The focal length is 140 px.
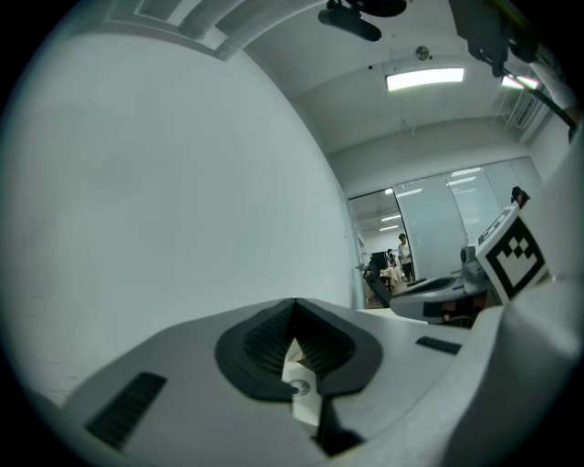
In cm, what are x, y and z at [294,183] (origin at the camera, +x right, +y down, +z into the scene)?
(0.6, -26.2, 70.8)

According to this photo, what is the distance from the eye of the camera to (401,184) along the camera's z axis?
1881 millimetres

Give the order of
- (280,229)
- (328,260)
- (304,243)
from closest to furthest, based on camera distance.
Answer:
(280,229) → (304,243) → (328,260)

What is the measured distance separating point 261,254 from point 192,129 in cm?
40.6

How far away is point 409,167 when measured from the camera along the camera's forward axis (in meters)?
1.798

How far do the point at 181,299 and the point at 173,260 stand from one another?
7.4cm

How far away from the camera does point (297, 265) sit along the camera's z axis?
555 mm

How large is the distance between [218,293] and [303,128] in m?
1.573

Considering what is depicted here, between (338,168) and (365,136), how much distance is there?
0.798 metres

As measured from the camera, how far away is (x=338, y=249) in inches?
45.79

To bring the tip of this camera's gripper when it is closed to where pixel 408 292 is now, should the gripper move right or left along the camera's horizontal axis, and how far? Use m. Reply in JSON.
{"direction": "right", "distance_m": 0.159}

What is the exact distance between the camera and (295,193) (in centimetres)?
69.2

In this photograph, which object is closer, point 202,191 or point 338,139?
point 202,191

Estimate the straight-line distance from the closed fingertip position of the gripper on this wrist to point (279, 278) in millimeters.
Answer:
358

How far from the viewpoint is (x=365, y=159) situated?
2.190 metres

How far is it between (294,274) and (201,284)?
1.140ft

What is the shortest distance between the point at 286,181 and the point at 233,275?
0.492 metres

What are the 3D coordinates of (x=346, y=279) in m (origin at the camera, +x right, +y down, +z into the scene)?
(0.491, 0.434, 1.192)

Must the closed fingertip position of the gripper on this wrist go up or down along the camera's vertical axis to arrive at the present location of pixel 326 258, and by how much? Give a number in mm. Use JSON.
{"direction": "down", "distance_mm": 111}

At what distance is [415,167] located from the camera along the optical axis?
1.742m

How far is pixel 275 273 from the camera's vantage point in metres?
0.436

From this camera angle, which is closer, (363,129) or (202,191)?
(202,191)

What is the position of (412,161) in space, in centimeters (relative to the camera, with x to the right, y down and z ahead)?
(206.0, -122.5, 176.8)

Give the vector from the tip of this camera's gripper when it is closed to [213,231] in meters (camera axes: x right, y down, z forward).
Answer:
(-0.191, -0.057, 0.183)

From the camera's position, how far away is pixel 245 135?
1.474 feet

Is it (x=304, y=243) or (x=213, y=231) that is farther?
(x=304, y=243)

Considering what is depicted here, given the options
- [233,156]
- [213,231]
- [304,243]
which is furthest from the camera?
[304,243]
